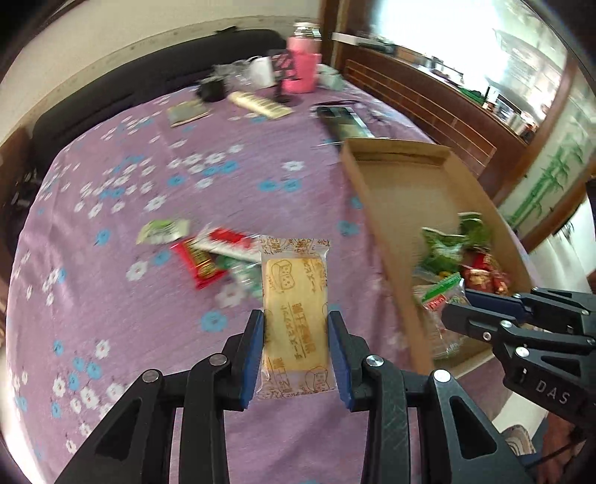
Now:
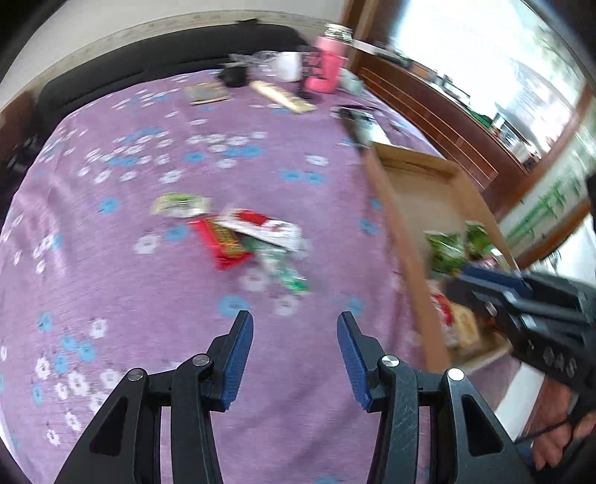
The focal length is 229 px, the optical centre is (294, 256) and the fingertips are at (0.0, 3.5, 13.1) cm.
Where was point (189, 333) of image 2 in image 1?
[178, 348]
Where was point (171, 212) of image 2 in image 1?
[154, 240]
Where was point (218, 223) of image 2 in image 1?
[194, 245]
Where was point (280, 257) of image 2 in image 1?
[252, 271]
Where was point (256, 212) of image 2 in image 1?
[229, 231]
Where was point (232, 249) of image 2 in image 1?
[208, 269]
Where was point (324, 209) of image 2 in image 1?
[301, 216]
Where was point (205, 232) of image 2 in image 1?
[184, 255]
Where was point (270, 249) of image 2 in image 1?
[243, 265]
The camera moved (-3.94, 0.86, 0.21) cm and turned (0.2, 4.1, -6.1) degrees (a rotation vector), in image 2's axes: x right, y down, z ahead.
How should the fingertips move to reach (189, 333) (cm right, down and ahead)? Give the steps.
Same point in image 1: (178, 348)
Lens distortion: too large to triangulate
Depth by eye ≈ 15.7 cm
Right of the camera ≈ -8.1 cm
Down from the camera ≈ 6.0 cm
Offset = (right, down, depth) - fingertips = (-8.1, 6.0, 15.7) - (0.0, 3.5, 13.1) = (-8.1, 2.5, 2.6) cm
Between the fingers? no
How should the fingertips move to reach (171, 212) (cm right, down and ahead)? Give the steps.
Same point in image 1: (154, 240)
Lens distortion: too large to triangulate
Depth by eye ≈ 19.2 cm
Right of the camera ≈ -11.7 cm
Down from the camera ≈ -4.1 cm
Offset = (right, down, depth) - fingertips = (-11.7, -4.1, 19.2) - (0.0, 3.5, 13.1) = (-11.7, -7.6, 6.1) cm
Between the fingers? no
